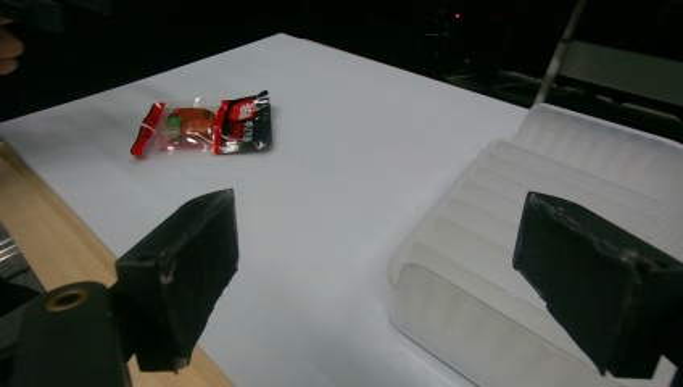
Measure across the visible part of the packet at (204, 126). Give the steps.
Physical span ~ 15.4 cm
Opposite edges: (138, 133), (270, 120)
Span in pixels = sqrt((270 - 138)**2 + (133 - 120)**2) = 133 px
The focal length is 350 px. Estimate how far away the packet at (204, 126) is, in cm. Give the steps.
Distance = focal length * physical span / span in pixels = 350 * 15.4 / 133 = 40.5 cm
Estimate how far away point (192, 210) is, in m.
0.08
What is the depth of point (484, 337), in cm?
18.1
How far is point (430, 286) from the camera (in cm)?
18.2
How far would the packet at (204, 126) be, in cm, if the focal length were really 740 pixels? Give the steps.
Distance = focal length * physical span / span in pixels = 740 * 15.4 / 133 = 85.7 cm
